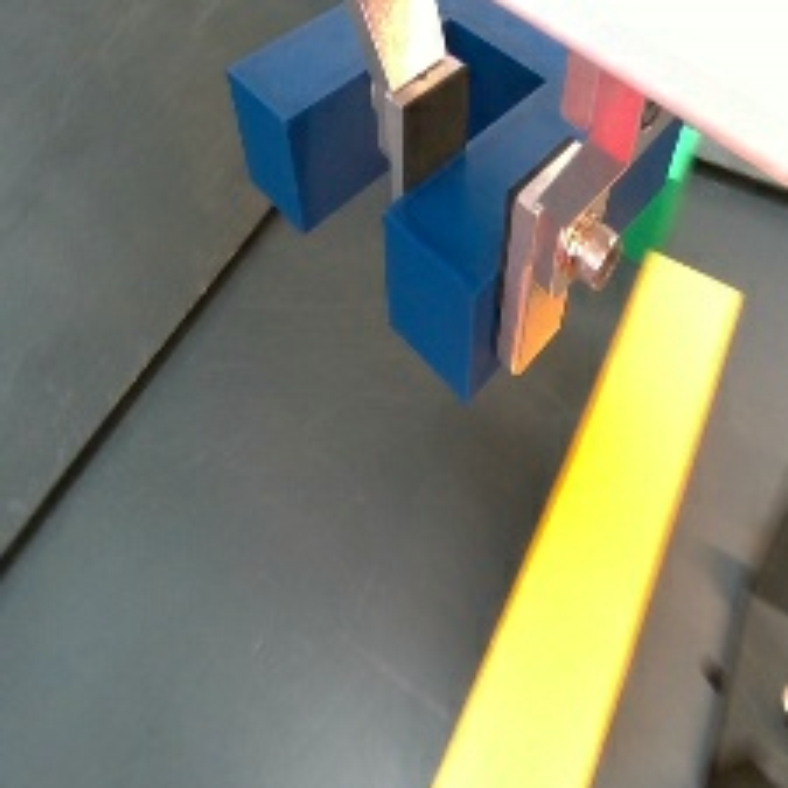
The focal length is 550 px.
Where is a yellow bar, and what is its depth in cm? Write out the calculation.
Position in the image: (523, 751)
Opposite edges: (534, 545), (650, 592)
Span in the image = sqrt((650 - 534)^2 + (592 - 545)^2) = 125 px
Actual span ≈ 3.9 cm
Depth = focal length * actual span / span in the image = 550 * 3.9 / 125 = 17.2 cm
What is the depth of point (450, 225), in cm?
14.3
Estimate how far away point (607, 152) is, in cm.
11.3
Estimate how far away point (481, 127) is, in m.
0.205
